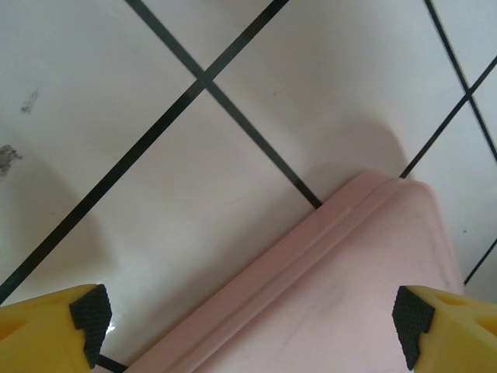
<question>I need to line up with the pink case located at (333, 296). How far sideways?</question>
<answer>2.9 cm to the right</answer>
